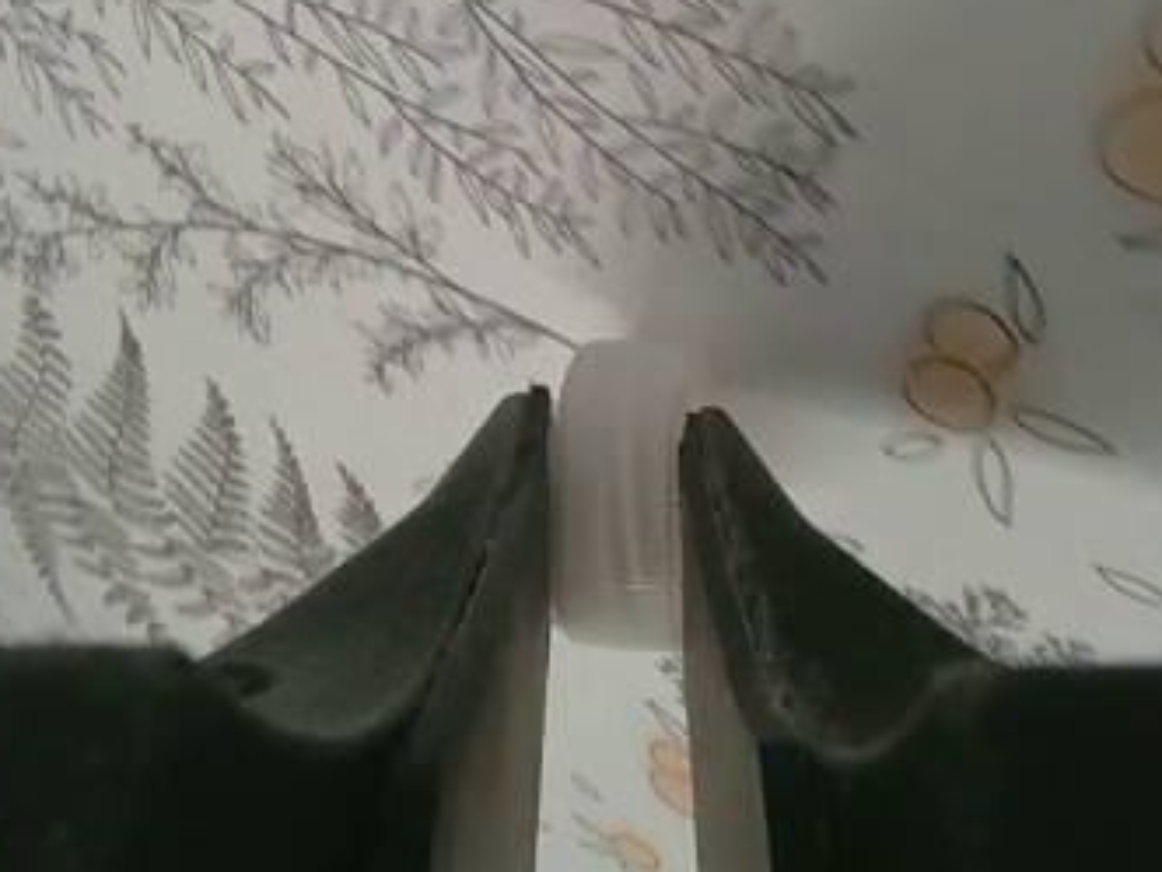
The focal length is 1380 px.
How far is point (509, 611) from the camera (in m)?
0.088
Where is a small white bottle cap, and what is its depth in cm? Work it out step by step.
Position in the image: (621, 513)
Edges: (610, 641), (623, 340)
Span in pixels = √((623 - 610)² + (641 - 340)²) = 301 px
Actual span ≈ 3.3 cm
Depth = focal length × actual span / span in pixels = 1380 × 3.3 / 301 = 15.1 cm
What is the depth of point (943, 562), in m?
0.153
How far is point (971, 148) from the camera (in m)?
0.124
